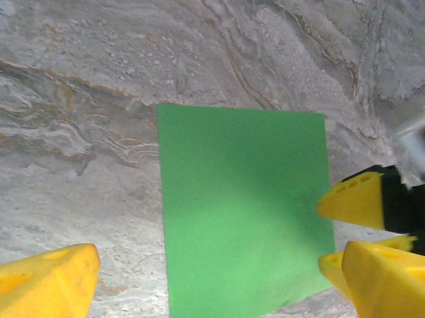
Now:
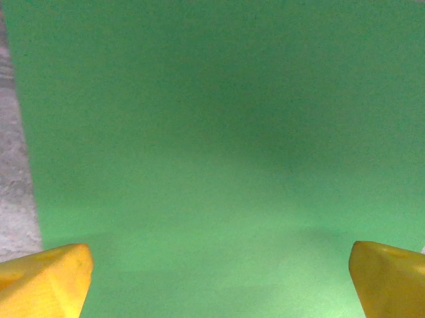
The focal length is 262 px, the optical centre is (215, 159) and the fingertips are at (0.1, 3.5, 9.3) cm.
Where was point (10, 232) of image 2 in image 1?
[148, 242]
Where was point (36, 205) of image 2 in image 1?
[163, 220]
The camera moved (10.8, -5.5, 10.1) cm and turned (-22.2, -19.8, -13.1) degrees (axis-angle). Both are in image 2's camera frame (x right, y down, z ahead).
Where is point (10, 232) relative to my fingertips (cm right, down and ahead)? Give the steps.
In image 1: (148, 242)
Lens distortion: small
Corrected for the turn = (148, 242) rotated by (22.2, 19.8, 13.1) degrees = (237, 131)
Parallax in x = 237 - 10 = 227 px
Pixels from centre = 237 - 215 = 22 px
Depth = (focal length * move right - pixels from centre * move ahead) / parallax = (262 * 10.8 - 22 * 10.1) / 227 = (2829.6 - 222.2) / 227 = 2607.4 / 227 = 11.5 cm
Right of the camera ~ -9.2 cm
Down from the camera ~ 3.3 cm
Offset = (right, down, depth) - fingertips = (-9.2, 3.3, 11.5) - (0.1, 3.5, 9.3) = (-9.3, -0.2, 2.2) cm
Is that point where the fingertips would close? no
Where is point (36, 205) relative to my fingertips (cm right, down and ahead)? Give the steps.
In image 1: (163, 220)
Lens distortion: small
Corrected for the turn = (163, 220) rotated by (22.2, 19.8, 13.1) degrees = (254, 114)
Parallax in x = 254 - 36 = 218 px
Pixels from centre = 254 - 215 = 39 px
Depth = (focal length * move right - pixels from centre * move ahead) / parallax = (262 * 10.8 - 39 * 10.1) / 218 = (2829.6 - 393.9) / 218 = 2435.7 / 218 = 11.2 cm
Right of the camera ~ -7.8 cm
Down from the camera ~ 2.0 cm
Offset = (right, down, depth) - fingertips = (-7.8, 2.0, 11.2) - (0.1, 3.5, 9.3) = (-7.9, -1.5, 1.9) cm
Is that point where the fingertips would close? no
